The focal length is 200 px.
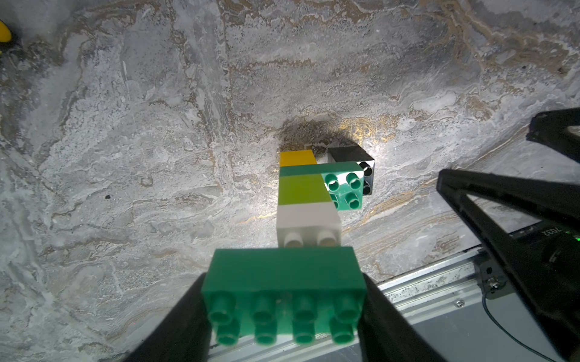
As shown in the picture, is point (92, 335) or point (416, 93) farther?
point (92, 335)

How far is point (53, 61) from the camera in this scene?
0.17 meters

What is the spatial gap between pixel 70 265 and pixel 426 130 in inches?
17.28

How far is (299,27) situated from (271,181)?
0.437 feet

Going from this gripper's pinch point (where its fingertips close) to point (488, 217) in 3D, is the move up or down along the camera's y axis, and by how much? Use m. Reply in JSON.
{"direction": "up", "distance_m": 0.024}

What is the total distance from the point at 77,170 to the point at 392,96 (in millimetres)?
321

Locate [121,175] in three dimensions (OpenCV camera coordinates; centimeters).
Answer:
(-17.2, 0.4, 21.2)

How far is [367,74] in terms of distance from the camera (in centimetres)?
18.1

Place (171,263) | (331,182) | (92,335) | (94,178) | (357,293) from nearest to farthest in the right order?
1. (357,293)
2. (331,182)
3. (94,178)
4. (171,263)
5. (92,335)

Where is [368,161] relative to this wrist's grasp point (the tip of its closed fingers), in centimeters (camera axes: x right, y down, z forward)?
(7.2, -5.9, 8.2)

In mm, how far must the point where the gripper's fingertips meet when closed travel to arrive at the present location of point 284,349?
312

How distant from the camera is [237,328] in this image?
0.249 ft

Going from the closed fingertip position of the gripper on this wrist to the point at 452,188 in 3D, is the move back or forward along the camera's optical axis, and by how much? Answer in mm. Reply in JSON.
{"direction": "forward", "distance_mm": 43}

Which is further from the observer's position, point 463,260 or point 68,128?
point 463,260

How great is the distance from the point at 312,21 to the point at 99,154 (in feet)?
0.77

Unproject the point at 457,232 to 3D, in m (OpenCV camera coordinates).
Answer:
(0.210, 0.069, 0.247)

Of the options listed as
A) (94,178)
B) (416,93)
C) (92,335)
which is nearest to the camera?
(416,93)

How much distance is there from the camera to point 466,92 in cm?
18.8

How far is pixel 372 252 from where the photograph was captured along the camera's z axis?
10.04 inches

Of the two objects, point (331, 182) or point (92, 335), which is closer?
point (331, 182)

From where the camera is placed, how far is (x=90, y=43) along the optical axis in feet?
0.55

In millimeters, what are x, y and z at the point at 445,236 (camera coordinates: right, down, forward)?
(196, 75, 249)

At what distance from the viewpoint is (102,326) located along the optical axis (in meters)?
0.30

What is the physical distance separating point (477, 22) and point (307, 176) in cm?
18.8

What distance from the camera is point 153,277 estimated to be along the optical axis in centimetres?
26.4

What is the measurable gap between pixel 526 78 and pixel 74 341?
63.7 centimetres

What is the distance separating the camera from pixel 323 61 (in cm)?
17.7
